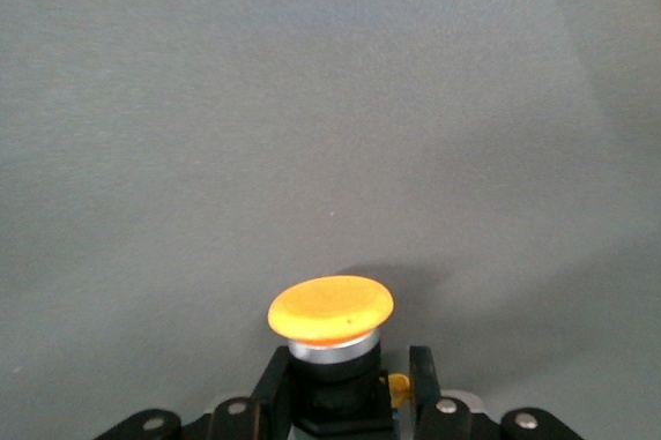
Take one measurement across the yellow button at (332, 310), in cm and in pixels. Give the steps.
Real span ≈ 3.8 cm
Endpoints: (269, 310), (391, 310)
Span in the image = 391 - 269 = 122 px
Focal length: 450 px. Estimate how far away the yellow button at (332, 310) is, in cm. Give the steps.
Depth = focal length * real span / span in the image = 450 * 3.8 / 122 = 14.0 cm
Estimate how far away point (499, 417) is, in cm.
19.3
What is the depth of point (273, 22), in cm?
15.7
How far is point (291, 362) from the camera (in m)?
0.143
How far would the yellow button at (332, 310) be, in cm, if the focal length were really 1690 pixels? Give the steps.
Depth = focal length * real span / span in the image = 1690 * 3.8 / 122 = 52.6 cm
